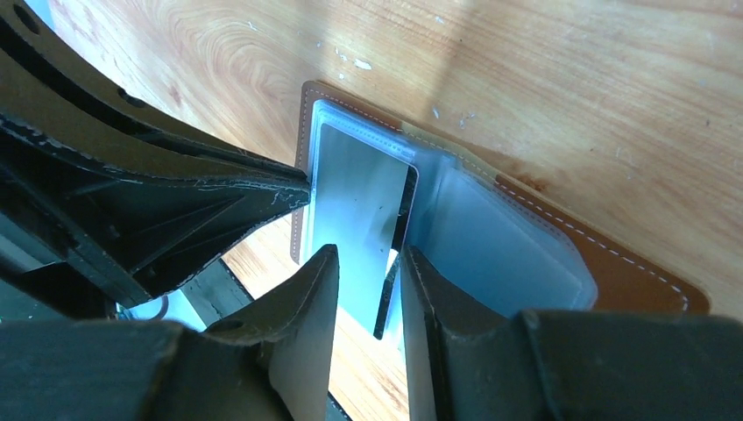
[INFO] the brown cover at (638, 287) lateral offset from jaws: right: 8.0 centimetres
